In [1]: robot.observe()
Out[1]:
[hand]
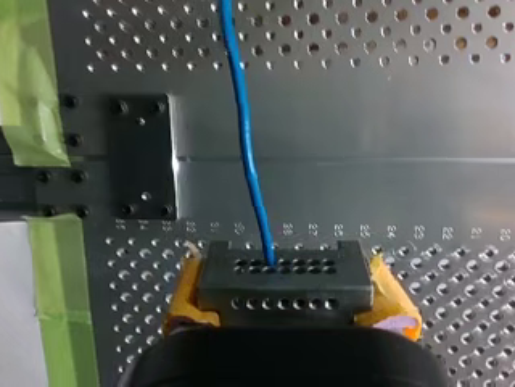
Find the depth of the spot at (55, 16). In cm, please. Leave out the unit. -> 38.0
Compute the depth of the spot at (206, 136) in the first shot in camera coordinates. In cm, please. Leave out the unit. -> 37.7
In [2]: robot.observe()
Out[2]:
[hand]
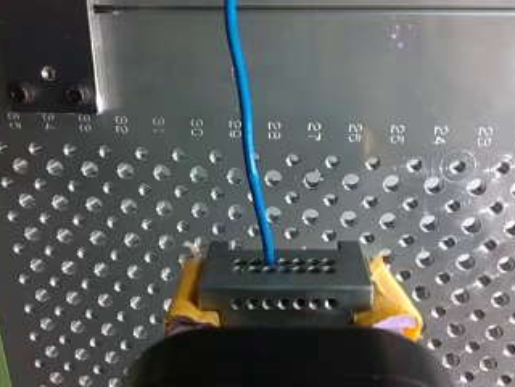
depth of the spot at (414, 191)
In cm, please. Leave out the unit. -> 24.0
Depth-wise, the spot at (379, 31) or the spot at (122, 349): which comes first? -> spot at (379, 31)
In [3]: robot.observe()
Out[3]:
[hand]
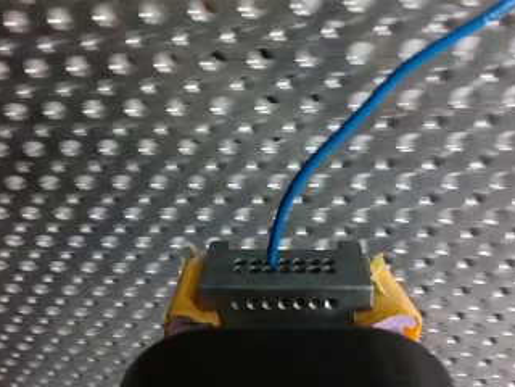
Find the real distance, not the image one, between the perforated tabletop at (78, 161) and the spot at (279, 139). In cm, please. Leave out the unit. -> 10.3
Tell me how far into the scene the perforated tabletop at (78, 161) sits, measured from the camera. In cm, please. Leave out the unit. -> 24.7
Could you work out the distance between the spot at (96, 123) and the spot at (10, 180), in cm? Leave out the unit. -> 6.7
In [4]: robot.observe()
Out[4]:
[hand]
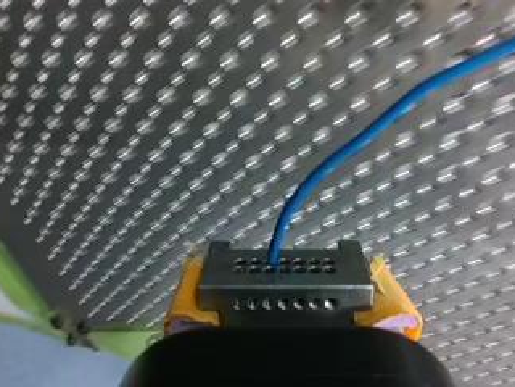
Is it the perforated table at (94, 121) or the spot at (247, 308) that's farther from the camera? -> perforated table at (94, 121)
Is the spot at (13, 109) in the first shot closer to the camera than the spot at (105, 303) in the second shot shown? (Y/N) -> N
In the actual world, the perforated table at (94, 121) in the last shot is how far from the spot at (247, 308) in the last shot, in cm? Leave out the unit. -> 20.0
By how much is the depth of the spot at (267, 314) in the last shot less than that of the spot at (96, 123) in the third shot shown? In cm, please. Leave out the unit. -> 11.8
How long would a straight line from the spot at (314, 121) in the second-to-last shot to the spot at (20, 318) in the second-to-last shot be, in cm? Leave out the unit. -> 25.2
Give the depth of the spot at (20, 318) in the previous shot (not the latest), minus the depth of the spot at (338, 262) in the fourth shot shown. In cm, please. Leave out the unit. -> 21.6
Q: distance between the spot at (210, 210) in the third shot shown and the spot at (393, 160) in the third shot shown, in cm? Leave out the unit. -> 9.6
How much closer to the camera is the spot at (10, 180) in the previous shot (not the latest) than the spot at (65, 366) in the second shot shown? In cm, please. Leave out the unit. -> 5.2
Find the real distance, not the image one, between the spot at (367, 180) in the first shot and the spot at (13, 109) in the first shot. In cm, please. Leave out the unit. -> 28.4
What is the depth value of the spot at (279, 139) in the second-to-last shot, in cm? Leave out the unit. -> 22.1
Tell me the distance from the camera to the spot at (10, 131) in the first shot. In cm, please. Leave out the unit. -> 40.1
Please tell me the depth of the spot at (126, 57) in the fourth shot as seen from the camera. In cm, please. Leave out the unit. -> 24.3
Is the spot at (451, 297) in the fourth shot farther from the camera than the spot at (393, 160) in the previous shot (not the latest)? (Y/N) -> Y
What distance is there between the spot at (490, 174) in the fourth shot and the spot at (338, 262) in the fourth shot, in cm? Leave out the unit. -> 14.4
